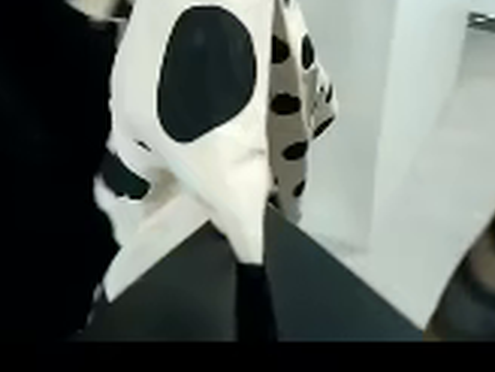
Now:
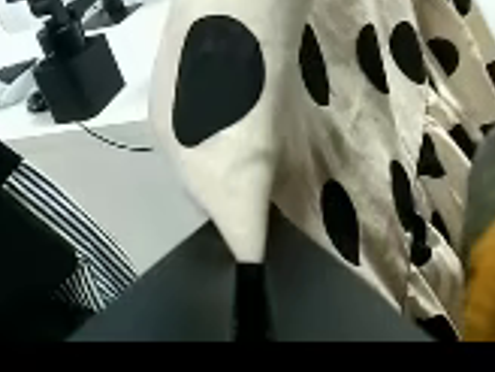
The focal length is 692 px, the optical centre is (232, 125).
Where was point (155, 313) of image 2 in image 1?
on the gripper
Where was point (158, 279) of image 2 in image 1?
on the gripper
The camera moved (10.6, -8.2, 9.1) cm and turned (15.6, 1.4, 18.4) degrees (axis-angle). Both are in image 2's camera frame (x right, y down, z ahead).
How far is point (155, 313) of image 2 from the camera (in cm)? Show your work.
Same point in image 1: it moves with the camera, so can't triangulate
Estimated depth: about 13.2 cm
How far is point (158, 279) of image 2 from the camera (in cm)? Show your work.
Same point in image 1: it moves with the camera, so can't triangulate
Estimated depth: about 14.6 cm
